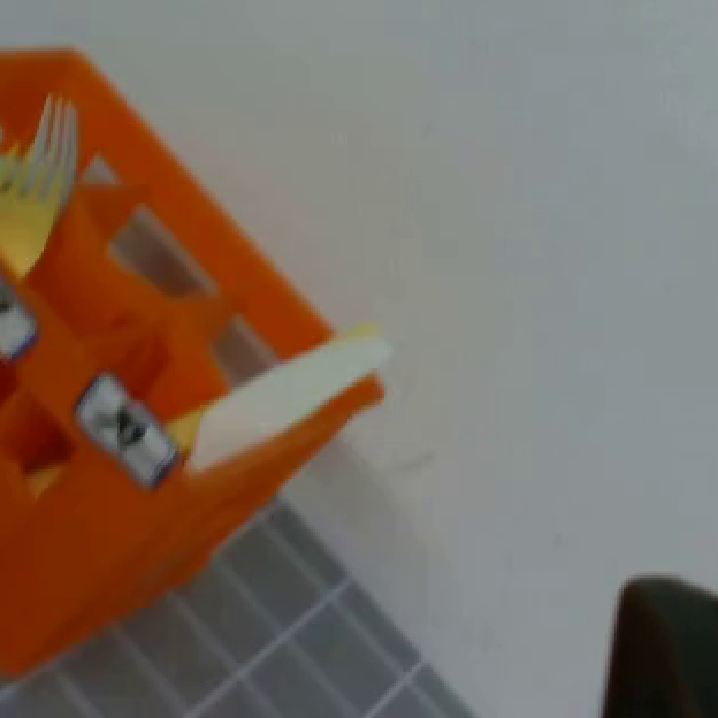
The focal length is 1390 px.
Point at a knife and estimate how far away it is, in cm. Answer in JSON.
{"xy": [284, 396], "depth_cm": 45.0}
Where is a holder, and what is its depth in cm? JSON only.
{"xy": [14, 486], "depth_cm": 46.4}
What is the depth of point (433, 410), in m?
0.599
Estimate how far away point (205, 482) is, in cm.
41.7
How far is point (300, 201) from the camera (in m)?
0.621
